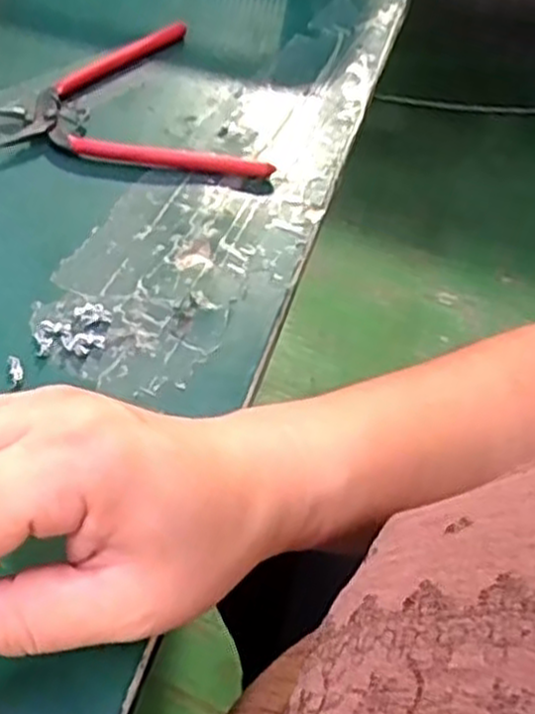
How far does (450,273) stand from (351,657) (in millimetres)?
1352

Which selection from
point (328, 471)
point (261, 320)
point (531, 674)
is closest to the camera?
point (531, 674)

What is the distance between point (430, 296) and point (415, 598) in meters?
1.292

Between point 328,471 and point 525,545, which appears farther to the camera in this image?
point 328,471

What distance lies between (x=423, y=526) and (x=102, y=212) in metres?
0.227

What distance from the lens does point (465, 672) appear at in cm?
16.7

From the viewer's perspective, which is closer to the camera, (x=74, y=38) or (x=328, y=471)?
(x=328, y=471)

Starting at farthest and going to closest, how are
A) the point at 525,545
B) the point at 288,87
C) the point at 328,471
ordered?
the point at 288,87 → the point at 328,471 → the point at 525,545

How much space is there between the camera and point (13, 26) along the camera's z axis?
464mm

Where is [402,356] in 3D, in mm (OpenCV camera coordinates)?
(225, 0, 1366)

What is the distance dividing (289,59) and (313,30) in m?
0.036

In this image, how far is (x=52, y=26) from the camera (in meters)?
0.473

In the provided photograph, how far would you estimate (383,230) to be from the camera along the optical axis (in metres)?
1.500

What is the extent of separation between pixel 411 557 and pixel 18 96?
1.103ft

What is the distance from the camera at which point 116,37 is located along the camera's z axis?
477 mm

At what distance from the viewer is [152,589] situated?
198 millimetres

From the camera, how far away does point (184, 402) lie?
0.310 metres

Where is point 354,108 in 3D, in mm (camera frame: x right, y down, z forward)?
(47, -139, 449)

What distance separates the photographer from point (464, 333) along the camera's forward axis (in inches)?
55.09

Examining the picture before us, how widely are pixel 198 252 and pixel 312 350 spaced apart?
0.940 m

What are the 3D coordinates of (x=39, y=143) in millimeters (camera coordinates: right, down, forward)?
(-119, -111, 394)

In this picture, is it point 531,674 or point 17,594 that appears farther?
point 17,594

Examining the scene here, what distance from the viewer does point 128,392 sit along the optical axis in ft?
1.010
